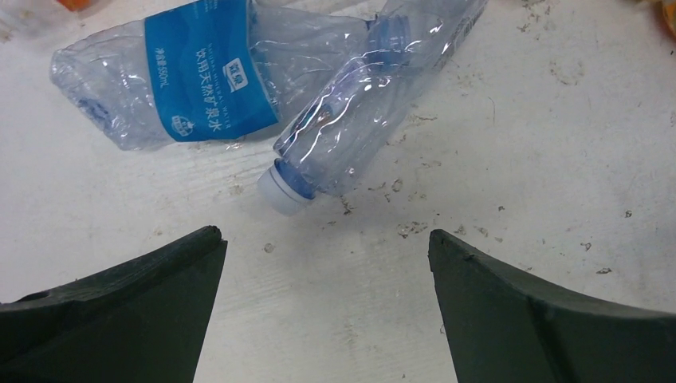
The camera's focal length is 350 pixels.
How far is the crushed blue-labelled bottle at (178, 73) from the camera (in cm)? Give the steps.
Actual size ≈ 16.0 cm
Opposite edges: (58, 86), (348, 56)
Apparent size = √((348 − 58)² + (86 − 56)²) = 292 px
Distance from the camera = focal length × actual size / apparent size = 350 × 16.0 / 292 = 19.2 cm
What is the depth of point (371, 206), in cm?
24.1
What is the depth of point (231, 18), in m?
0.19
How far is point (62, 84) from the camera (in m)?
0.19
